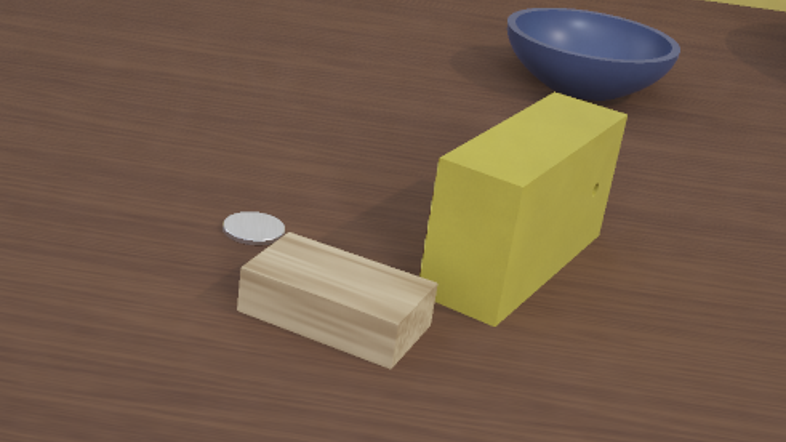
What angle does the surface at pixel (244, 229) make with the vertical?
88 deg
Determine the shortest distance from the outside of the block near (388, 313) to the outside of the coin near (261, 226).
18 mm
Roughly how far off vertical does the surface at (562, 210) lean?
0 deg
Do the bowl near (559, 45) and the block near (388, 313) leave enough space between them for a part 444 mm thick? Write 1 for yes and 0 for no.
0
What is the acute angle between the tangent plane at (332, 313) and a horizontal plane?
90 deg
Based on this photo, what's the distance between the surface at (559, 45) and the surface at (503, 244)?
261 mm
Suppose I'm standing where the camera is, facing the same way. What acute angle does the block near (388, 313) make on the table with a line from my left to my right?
25 deg
